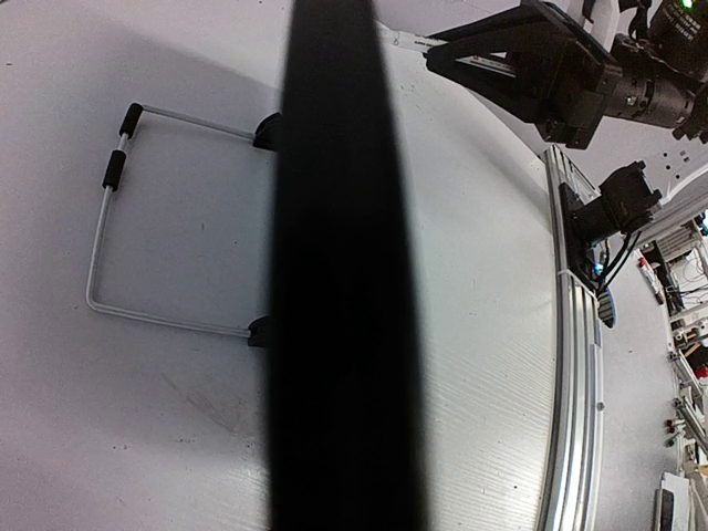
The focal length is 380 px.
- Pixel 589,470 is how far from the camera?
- around 12.3 in
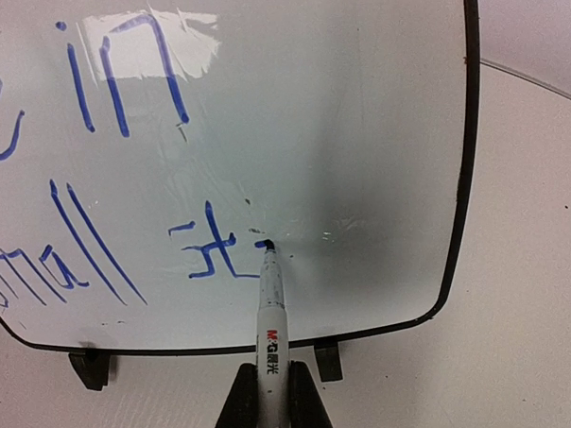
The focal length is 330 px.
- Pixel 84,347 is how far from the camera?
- around 7.0 in
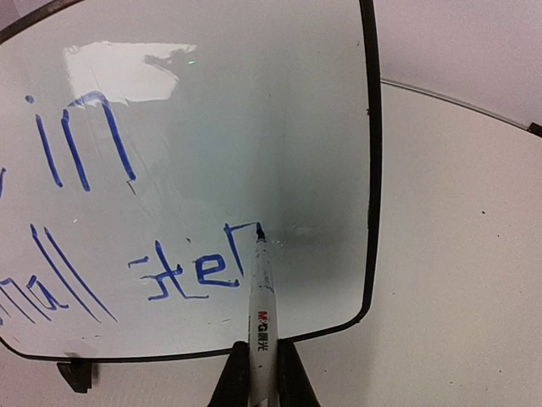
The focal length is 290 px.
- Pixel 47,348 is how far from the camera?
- around 6.6 in
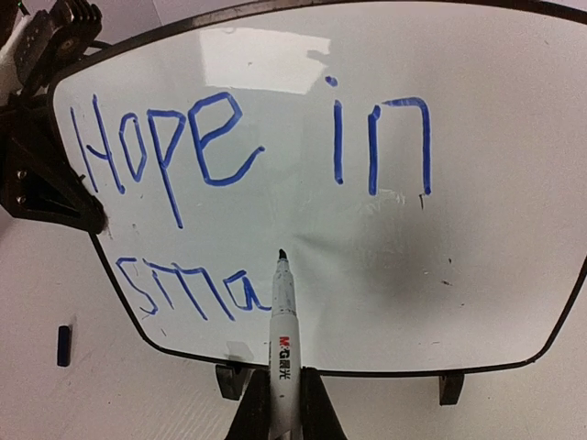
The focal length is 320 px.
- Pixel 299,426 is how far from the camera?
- around 2.8 in
